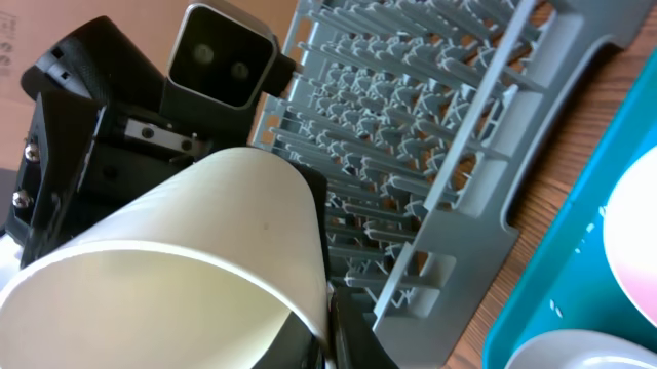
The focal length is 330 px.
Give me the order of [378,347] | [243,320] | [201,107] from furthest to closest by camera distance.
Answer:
[201,107]
[243,320]
[378,347]

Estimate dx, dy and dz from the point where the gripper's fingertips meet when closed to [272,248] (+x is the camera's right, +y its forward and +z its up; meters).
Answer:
(-0.011, -0.024, 0.021)

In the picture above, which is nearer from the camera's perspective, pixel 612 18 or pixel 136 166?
pixel 136 166

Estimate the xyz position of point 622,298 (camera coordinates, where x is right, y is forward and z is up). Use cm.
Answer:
(19.1, 21.2, -7.5)

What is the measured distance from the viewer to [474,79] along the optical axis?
0.922ft

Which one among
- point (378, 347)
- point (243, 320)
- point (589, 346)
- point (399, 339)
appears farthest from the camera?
point (399, 339)

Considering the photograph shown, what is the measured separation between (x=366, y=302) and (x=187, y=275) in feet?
1.004

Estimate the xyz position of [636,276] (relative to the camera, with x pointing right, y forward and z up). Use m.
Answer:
(0.170, 0.181, -0.051)

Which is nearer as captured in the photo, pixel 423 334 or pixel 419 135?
pixel 423 334

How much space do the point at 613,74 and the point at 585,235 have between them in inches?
4.76

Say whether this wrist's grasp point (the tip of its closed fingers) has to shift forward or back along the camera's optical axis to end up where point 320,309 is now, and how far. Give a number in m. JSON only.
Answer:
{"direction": "back", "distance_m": 0.027}

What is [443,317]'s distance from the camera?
287mm

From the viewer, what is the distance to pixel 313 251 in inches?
3.40

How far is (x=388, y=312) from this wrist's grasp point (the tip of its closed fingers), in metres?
0.189

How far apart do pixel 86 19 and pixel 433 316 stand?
2.545 feet

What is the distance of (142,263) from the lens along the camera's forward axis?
3.93 inches

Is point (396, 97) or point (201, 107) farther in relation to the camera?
point (396, 97)

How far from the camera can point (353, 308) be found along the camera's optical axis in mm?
79

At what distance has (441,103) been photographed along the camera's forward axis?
370 millimetres

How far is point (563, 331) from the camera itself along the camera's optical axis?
196mm

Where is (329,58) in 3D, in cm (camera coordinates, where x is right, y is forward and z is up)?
(0.6, 59.3, 22.1)

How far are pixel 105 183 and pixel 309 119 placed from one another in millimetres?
376

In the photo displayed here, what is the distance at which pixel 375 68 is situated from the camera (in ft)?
1.589

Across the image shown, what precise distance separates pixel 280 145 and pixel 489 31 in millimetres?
412

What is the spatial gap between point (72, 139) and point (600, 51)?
1.123 ft

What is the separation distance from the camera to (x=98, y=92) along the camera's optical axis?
8.06 inches

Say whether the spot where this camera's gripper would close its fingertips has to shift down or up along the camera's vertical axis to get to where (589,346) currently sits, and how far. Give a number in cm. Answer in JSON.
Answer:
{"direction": "down", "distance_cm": 6.4}
